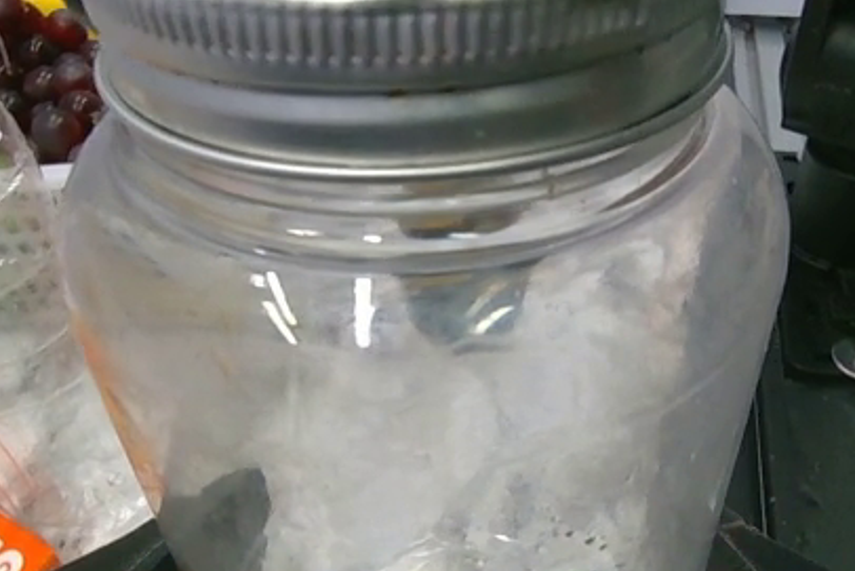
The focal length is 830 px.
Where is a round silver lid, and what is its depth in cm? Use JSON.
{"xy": [300, 22], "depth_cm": 4.8}
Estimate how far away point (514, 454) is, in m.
0.064
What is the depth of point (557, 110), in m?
0.054
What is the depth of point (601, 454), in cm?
6.6
